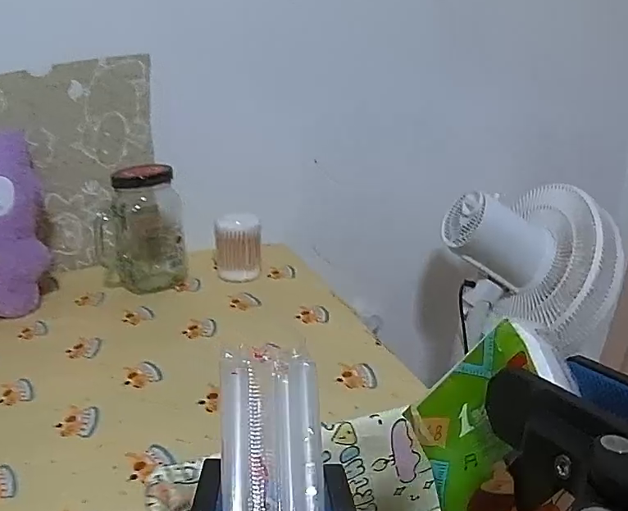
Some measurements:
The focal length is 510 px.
(1) How far is it from the spot at (470, 400) over to the spot at (190, 47) in centimeters? Round it.
Solution: 59 cm
(2) Camera-to-green printed soft pack located at (482, 432) range in centimeters? Round it.
Solution: 13 cm
(3) Could you check which is nearer to the camera, the cotton-swab tub located at (238, 248) or the white floor fan located at (534, 257)?
Solution: the cotton-swab tub
(4) how far between the spot at (464, 78) and the green printed soft pack located at (482, 432)
I need it in centimeters. Round it.
Solution: 76 cm
(5) closer one? the spot at (63, 433) / the yellow tablecloth located at (66, 363)
Solution: the spot at (63, 433)
(6) which one closer to camera, the spot at (202, 55) or the spot at (327, 413)?
Solution: the spot at (327, 413)
(7) From the camera, how far is the spot at (190, 47) in centimeters? Round it.
Solution: 60 cm
